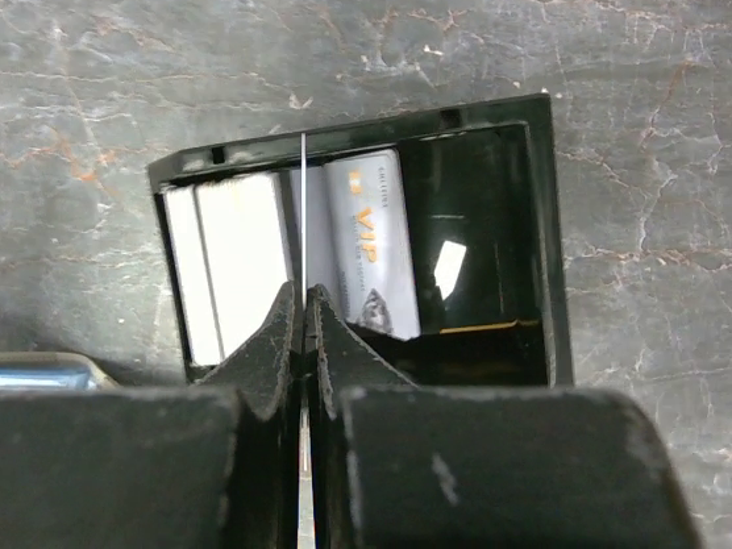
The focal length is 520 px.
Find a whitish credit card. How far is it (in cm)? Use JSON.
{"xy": [364, 183], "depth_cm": 21.4}
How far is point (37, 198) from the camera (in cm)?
30.8
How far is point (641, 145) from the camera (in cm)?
24.7
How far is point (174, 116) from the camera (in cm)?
28.6
